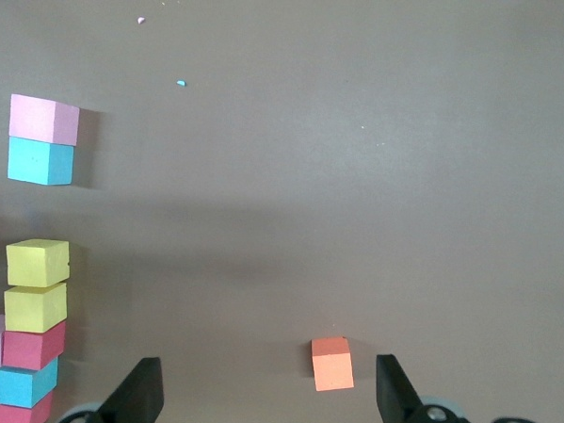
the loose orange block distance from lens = 0.566 m
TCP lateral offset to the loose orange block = right: 0.073 m
